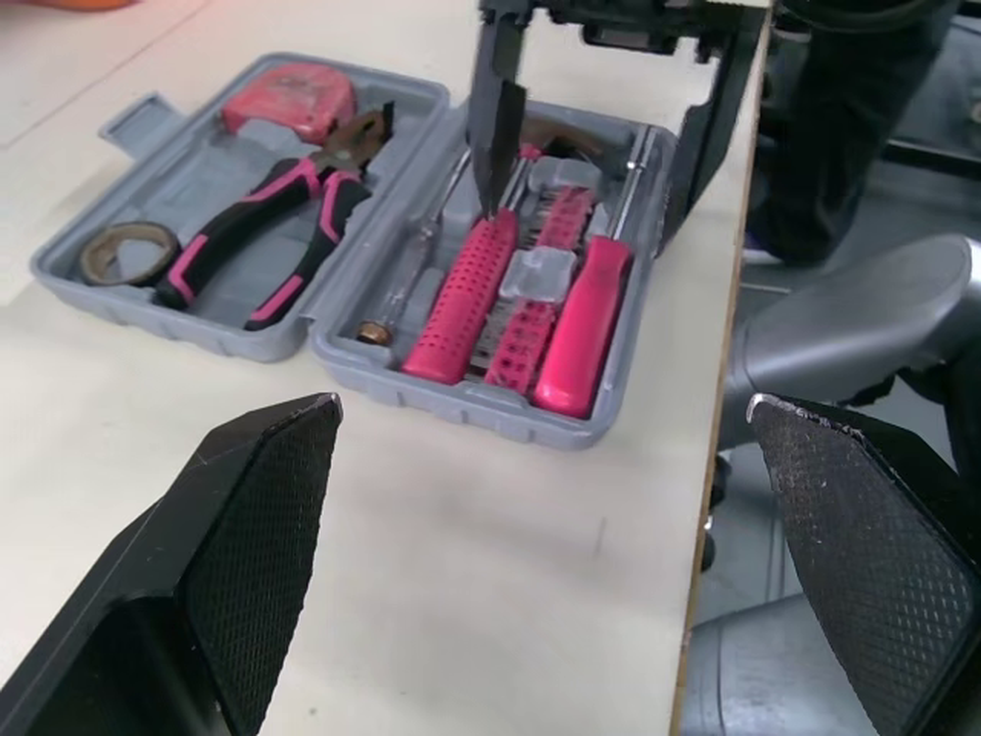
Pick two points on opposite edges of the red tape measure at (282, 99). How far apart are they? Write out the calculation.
True size ≈ 6.3 cm
Opposite edges: (237, 93), (356, 109)
Size in the image = √((356 − 237)² + (109 − 93)²) = 120 px
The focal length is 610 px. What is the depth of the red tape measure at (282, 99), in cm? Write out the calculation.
Distance = focal length × true size / size in the image = 610 × 6.3 / 120 = 32.0 cm
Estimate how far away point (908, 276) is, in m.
0.38
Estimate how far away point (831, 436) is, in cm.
8.2
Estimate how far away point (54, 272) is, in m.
0.25
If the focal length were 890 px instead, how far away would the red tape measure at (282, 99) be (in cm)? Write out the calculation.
Distance = focal length × true size / size in the image = 890 × 6.3 / 120 = 46.7 cm
